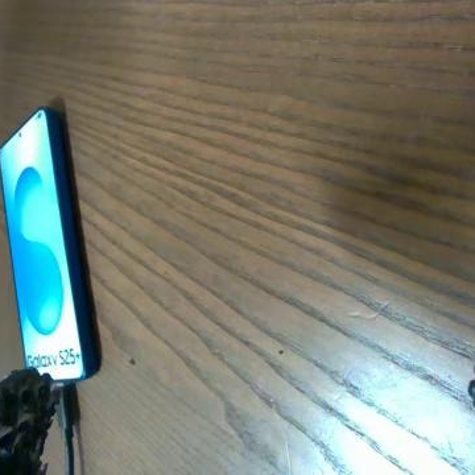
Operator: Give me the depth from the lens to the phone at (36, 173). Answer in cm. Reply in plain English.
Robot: The distance from the camera to the phone is 25.6 cm.
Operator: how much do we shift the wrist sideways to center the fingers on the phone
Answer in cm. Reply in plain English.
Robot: The off-center distance of the phone from the gripper centerline is 12.7 cm left.
